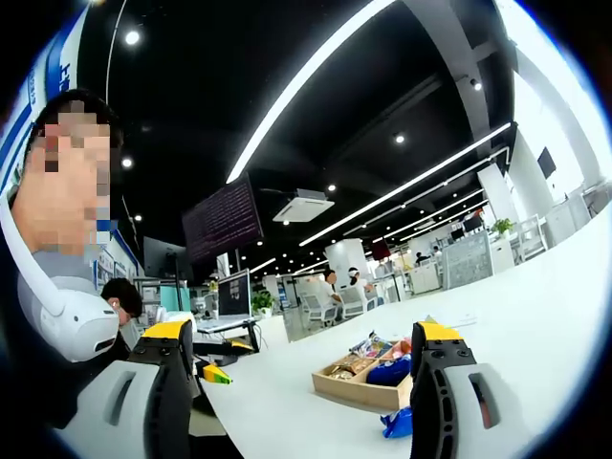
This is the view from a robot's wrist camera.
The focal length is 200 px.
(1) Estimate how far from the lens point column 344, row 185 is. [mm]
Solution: 3952 mm
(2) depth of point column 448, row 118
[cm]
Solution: 236.3 cm
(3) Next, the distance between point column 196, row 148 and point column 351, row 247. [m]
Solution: 4.507 m
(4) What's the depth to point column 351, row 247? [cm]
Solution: 548.4 cm
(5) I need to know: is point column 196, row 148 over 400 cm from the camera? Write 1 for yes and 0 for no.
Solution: 0
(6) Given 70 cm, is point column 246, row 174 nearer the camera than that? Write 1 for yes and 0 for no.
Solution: 0
